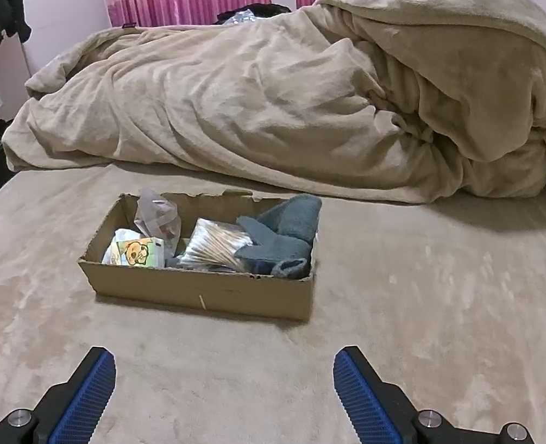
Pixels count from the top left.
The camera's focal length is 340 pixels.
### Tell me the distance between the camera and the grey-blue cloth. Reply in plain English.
342 mm from the camera.

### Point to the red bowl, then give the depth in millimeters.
This image doesn't seem to have a red bowl in it.

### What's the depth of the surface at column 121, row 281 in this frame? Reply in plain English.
Close to 332 mm.

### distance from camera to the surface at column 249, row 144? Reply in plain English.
Around 508 mm.

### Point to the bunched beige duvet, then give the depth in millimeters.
column 311, row 105, 453 mm

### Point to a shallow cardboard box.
column 197, row 292

